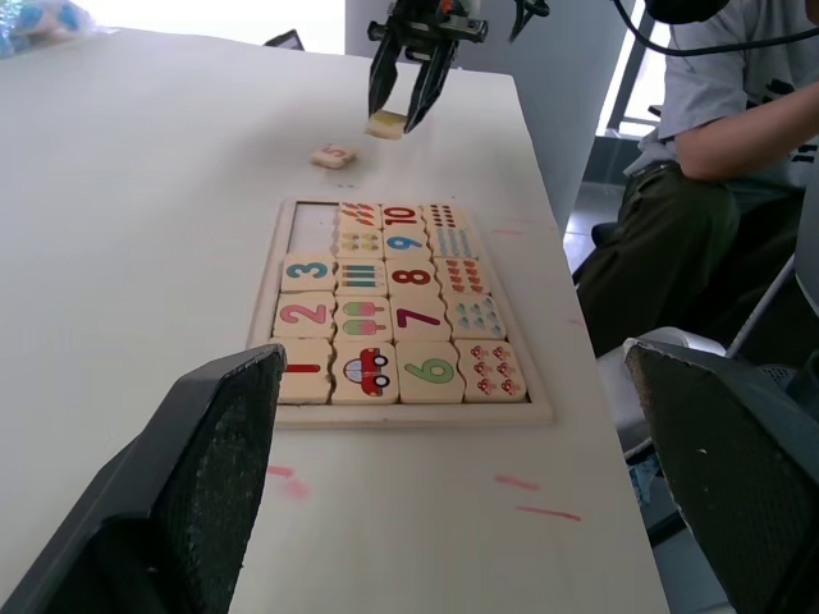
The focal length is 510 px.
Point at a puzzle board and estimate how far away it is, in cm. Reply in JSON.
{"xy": [385, 303], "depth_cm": 25.8}
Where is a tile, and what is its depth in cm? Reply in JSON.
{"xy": [430, 377], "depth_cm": 21.8}
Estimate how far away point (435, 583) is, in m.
0.153
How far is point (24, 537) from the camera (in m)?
0.150
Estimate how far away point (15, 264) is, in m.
0.257
